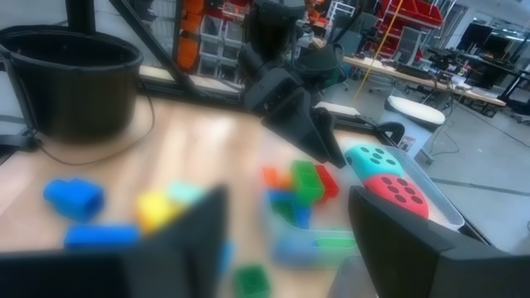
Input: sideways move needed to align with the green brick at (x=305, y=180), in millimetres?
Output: right 43 millimeters
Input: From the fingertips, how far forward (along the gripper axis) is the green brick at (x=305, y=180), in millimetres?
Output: ~232 millimeters
